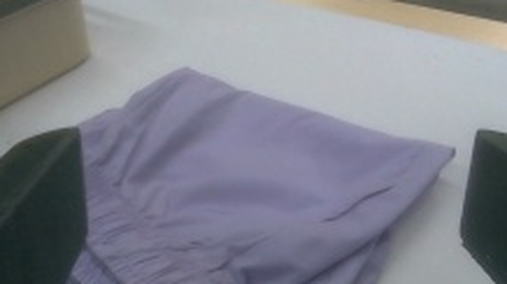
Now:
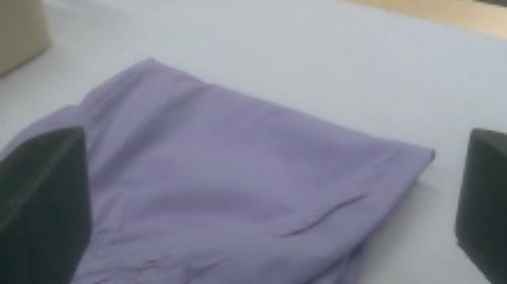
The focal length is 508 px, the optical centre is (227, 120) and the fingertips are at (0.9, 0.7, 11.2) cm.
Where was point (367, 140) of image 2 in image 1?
[390, 139]
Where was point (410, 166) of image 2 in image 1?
[432, 162]
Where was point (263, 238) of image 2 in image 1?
[297, 224]
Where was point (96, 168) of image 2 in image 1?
[140, 163]
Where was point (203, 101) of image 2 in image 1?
[237, 105]
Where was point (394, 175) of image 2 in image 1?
[417, 170]
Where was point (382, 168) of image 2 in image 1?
[405, 164]
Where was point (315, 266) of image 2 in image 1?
[347, 246]
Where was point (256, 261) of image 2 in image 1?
[294, 241]
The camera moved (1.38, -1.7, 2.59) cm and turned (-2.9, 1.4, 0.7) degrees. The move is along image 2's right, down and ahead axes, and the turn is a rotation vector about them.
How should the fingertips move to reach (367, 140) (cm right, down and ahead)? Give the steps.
Same point in image 1: (390, 139)
Lens distortion: small
Corrected for the turn = (390, 139) rotated by (2.9, -1.4, -0.7) degrees = (376, 111)
Parallax in y = 111 - 140 = -29 px
Pixels from centre = 111 - 120 = -9 px
Depth = (focal length × move down - pixels from centre × move ahead) / parallax = (508 × (-1.7) - (-9) × 2.59) / (-29) = (-863.6 - (-23.31)) / (-29) = -840.29 / (-29) = 29.0 cm
Right of the camera = (x - centre x) × depth / focal length = (367 - 227) × 29.0 / 508 = 8.0 cm
Down from the camera = (y - centre y) × depth / focal length = (140 - 120) × 29.0 / 508 = 1.1 cm
Offset = (right, down, depth) - fingertips = (8.0, 1.1, 29.0) - (0.9, 0.7, 11.2) = (7.1, 0.4, 17.8) cm
Is that point where the fingertips would close? no
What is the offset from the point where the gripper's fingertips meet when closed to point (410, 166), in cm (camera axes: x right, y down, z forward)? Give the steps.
Same point in image 1: (432, 162)
Lens distortion: small
Corrected for the turn = (432, 162) rotated by (2.9, -1.4, -0.7) degrees = (417, 134)
Parallax in y = 134 - 166 = -32 px
Pixels from centre = 134 - 120 = 14 px
Depth = (focal length × move down - pixels from centre × move ahead) / parallax = (508 × (-1.7) - 14 × 2.59) / (-32) = (-863.6 - 36.26) / (-32) = -899.86 / (-32) = 28.1 cm
Right of the camera = (x - centre x) × depth / focal length = (410 - 227) × 28.1 / 508 = 10.1 cm
Down from the camera = (y - centre y) × depth / focal length = (166 - 120) × 28.1 / 508 = 2.5 cm
Offset = (right, down, depth) - fingertips = (10.1, 2.5, 28.1) - (0.9, 0.7, 11.2) = (9.2, 1.8, 16.9) cm
Is that point where the fingertips would close? no
